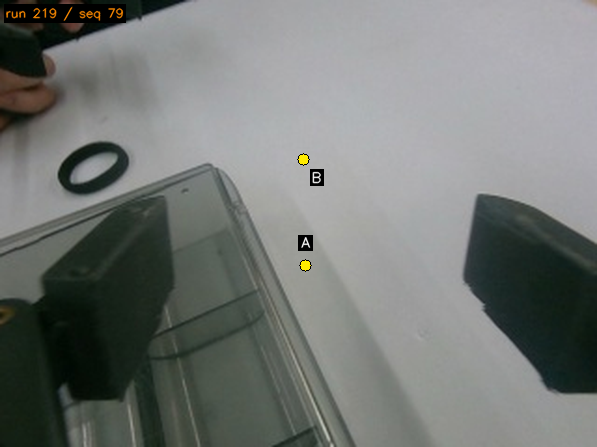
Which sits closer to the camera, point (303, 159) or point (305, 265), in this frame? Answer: point (305, 265)
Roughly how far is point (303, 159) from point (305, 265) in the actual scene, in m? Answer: 0.075
